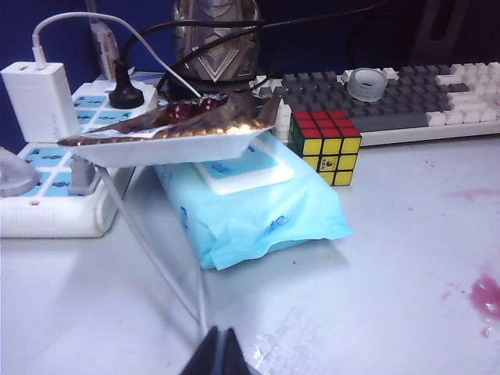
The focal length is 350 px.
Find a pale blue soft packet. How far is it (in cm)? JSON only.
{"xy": [233, 228], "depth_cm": 23.7}
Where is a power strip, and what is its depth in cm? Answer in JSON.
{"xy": [45, 212], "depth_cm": 27.2}
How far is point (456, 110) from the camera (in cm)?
42.2
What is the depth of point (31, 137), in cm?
34.3
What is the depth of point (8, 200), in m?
0.276
